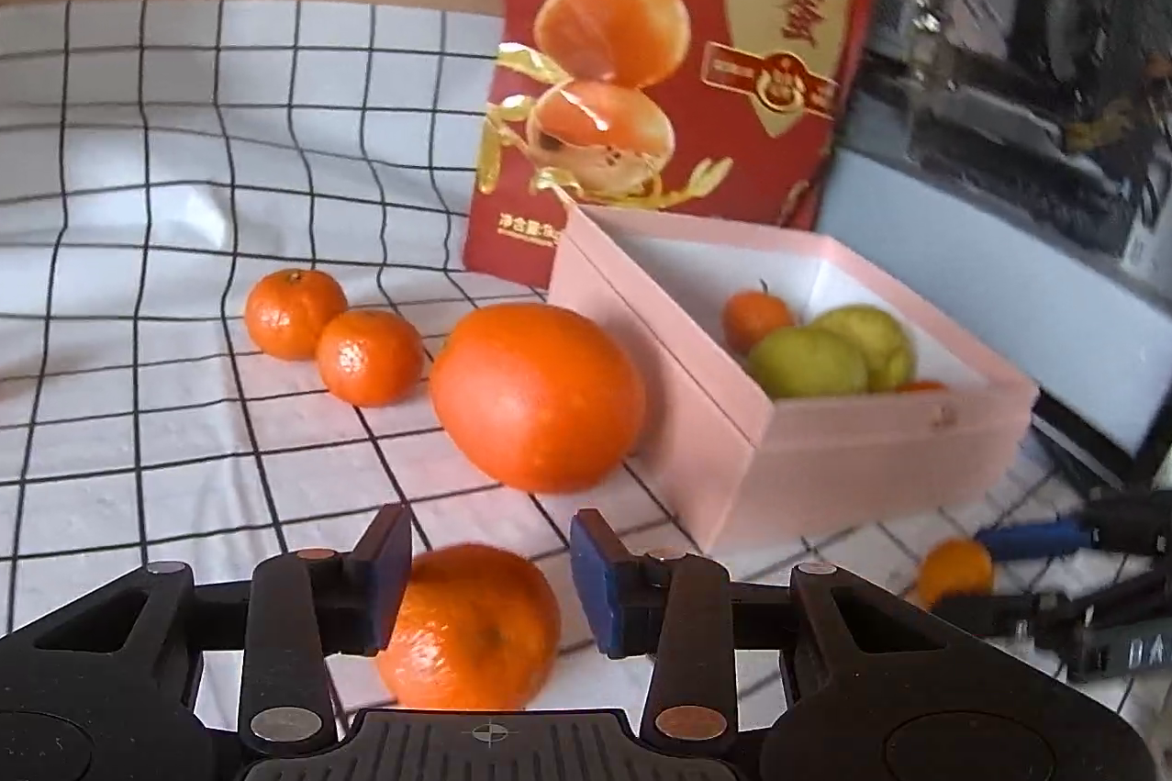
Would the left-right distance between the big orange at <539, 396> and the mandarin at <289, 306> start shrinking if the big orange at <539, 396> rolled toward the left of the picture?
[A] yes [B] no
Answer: [A] yes
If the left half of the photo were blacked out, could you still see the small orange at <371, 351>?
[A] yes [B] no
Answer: [B] no
